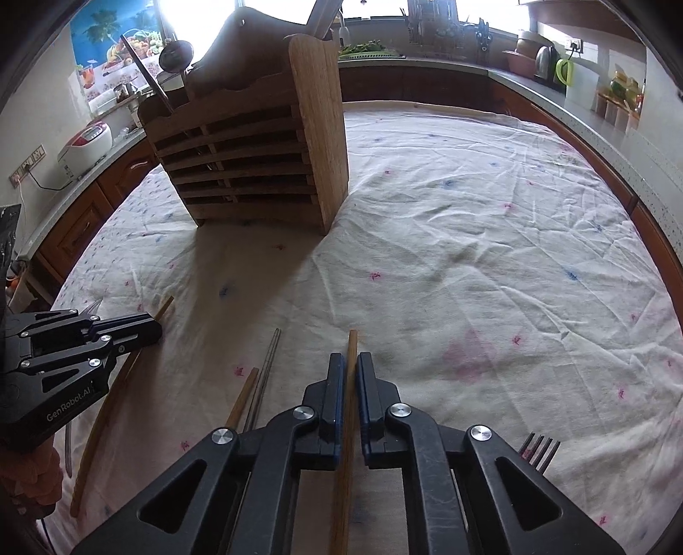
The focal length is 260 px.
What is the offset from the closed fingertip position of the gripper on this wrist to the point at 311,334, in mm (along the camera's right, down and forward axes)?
(-20, -14, 11)

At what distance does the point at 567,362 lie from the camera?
0.351 feet

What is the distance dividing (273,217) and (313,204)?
0.132 feet

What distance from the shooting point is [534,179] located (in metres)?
0.21

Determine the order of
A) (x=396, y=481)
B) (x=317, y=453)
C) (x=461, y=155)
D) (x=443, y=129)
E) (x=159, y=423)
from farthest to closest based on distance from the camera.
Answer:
(x=443, y=129) > (x=461, y=155) > (x=159, y=423) > (x=396, y=481) > (x=317, y=453)

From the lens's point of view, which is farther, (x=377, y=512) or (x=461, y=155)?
(x=461, y=155)

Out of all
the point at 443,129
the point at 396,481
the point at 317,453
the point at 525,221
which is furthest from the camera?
the point at 443,129

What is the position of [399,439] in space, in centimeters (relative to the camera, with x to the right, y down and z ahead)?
(1.6, 4.6, 7.2)

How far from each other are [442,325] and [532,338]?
0.06 m

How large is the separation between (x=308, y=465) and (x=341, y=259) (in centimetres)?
12.6

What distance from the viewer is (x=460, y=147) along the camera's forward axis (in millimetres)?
257

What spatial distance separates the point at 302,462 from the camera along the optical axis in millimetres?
67

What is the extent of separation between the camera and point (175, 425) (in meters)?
0.11

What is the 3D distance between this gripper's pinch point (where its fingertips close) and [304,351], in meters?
0.03

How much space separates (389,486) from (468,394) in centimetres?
5.7

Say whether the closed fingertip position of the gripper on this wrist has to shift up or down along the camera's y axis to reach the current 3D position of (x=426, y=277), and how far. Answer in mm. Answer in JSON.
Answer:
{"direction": "up", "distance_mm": 46}

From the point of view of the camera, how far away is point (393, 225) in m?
0.18

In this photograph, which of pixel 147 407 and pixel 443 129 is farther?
pixel 443 129

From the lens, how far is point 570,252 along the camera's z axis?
15.0 cm

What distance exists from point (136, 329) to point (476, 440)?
0.623ft

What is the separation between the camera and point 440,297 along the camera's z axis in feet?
0.47

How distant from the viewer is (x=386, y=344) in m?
0.13

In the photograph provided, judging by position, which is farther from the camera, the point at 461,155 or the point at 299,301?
the point at 461,155

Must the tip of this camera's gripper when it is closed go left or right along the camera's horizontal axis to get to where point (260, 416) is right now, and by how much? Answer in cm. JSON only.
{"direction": "left", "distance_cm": 4.4}

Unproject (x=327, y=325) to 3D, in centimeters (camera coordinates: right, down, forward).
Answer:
(-1.1, 1.8, 14.3)

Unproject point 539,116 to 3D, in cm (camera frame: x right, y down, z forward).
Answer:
(46.8, -42.9, 39.6)
